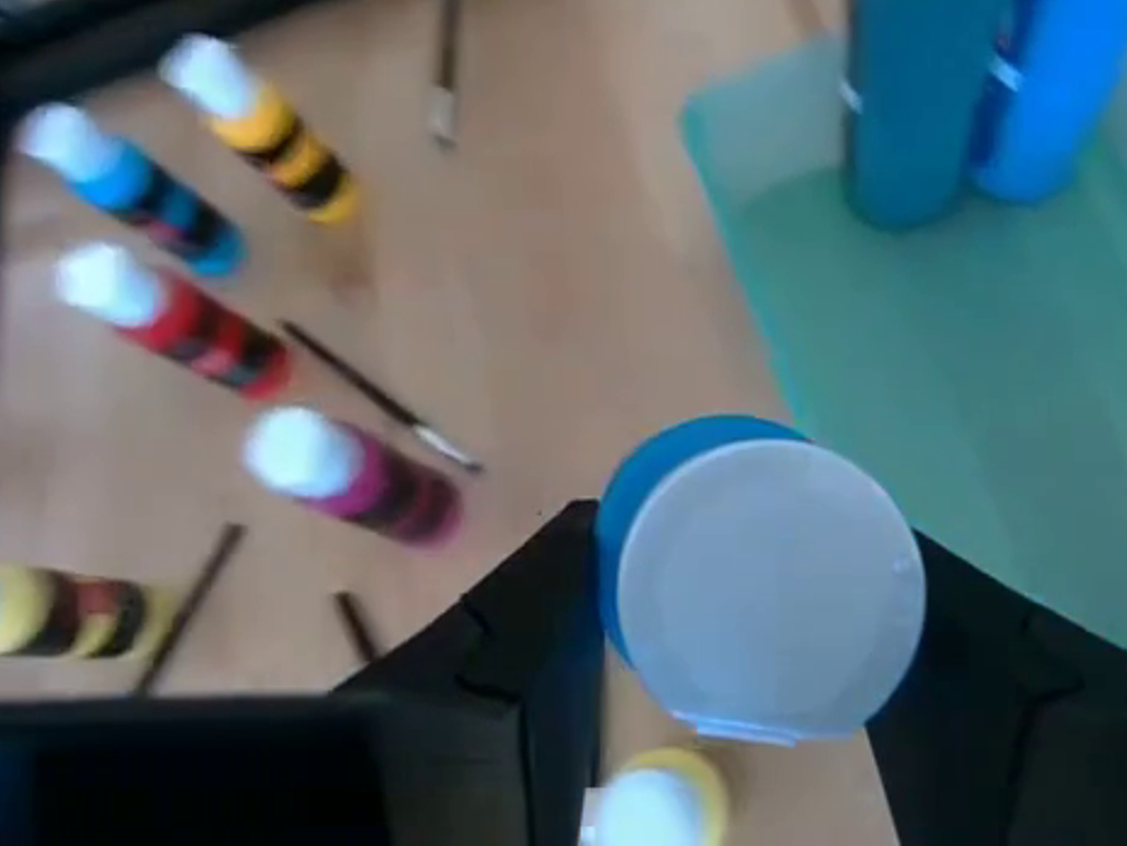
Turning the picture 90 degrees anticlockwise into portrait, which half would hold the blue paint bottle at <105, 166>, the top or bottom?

Bottom

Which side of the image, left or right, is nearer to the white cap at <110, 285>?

Left

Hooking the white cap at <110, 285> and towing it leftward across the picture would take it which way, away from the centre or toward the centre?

Away from the centre

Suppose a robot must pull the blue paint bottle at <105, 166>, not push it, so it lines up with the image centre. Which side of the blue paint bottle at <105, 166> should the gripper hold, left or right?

Right

